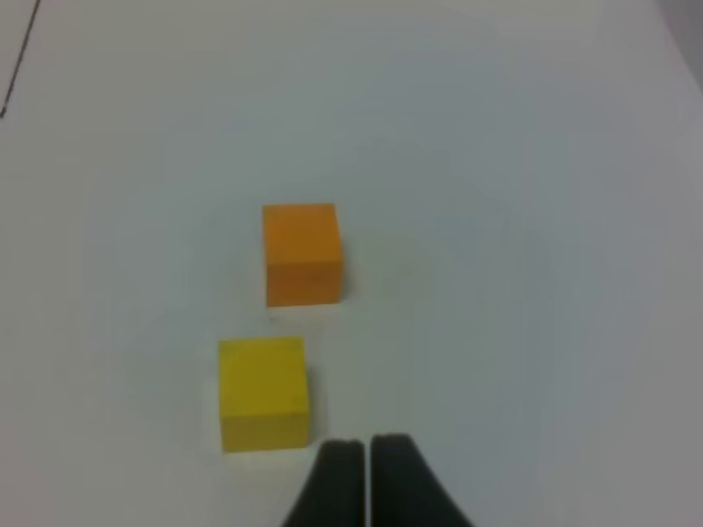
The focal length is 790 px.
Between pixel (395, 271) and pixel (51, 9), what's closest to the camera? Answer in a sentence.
Pixel (395, 271) is closest.
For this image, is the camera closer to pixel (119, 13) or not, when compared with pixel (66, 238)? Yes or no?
no
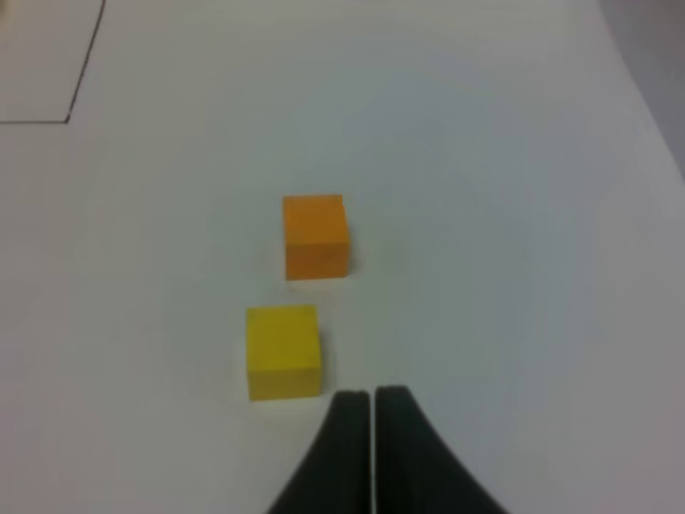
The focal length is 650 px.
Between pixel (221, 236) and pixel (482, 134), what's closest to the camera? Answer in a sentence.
Pixel (221, 236) is closest.
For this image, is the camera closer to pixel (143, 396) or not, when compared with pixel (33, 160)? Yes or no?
yes
